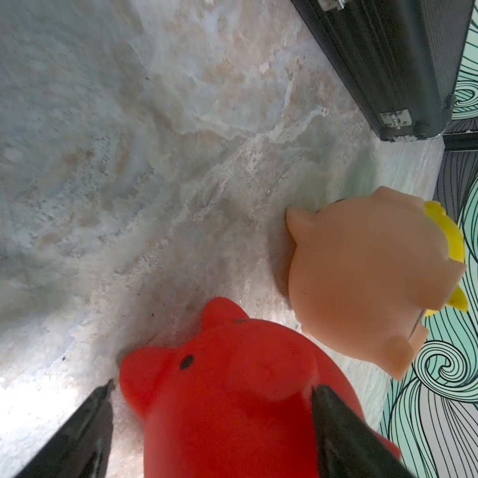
Input: If the red piggy bank at (217, 395)'s image x-coordinate (increasing rightward) were mistakenly reported using the peach-pink piggy bank at (374, 269)'s, would the value be too small or too large?
Output: too large
Input: Interpolating halfway from the peach-pink piggy bank at (374, 269) toward the red piggy bank at (217, 395), is the new point to the right or left of where you started?
Output: left
Input: If you rotated this photo by 180 degrees, would the peach-pink piggy bank at (374, 269) be the lower of the two, compared with the red piggy bank at (217, 395)?
Output: yes
